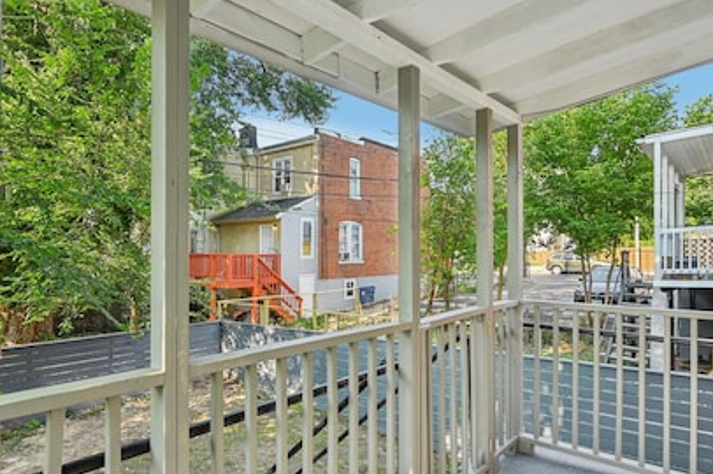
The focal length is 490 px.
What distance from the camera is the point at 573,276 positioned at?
32.8ft

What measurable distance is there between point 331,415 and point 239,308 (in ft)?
15.4

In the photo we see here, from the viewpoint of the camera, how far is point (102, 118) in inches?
154

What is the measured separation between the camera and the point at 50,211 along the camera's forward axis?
3.38 metres

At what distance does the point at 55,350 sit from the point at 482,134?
12.2ft

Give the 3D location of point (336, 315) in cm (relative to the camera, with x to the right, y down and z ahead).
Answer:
(-27, 108, 677)

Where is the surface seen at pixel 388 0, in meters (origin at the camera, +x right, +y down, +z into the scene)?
(0.11, -0.81, 1.71)

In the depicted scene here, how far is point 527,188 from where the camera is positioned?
8.02 meters

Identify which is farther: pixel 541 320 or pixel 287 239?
pixel 287 239

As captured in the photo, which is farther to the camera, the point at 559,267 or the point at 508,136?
the point at 559,267

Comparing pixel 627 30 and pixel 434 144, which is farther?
pixel 434 144

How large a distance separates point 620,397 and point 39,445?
4487 mm

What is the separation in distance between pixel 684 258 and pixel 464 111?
5135 millimetres

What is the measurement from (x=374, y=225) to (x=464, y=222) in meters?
2.45

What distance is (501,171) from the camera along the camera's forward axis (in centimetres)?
771

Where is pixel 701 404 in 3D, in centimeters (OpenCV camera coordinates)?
(211, 103, 295)

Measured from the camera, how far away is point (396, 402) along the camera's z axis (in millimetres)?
2240

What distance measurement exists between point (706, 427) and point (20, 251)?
418 cm

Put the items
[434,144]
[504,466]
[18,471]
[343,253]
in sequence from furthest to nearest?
[343,253] → [434,144] → [18,471] → [504,466]

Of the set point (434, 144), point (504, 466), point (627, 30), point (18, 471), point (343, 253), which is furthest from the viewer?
point (343, 253)

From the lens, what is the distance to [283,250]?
8.54 meters

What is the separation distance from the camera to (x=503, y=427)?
2.93 m

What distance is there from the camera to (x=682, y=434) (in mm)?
3179
